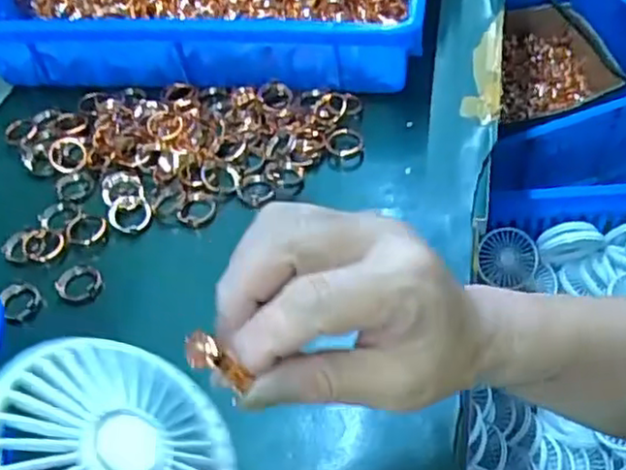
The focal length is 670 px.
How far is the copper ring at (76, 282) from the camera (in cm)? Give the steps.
Edges: (54, 285), (103, 285)
True size: about 3.2 cm
Size in the image = 103 - 54 = 49 px
Depth = focal length * true size / size in the image = 670 * 3.2 / 49 = 43.8 cm
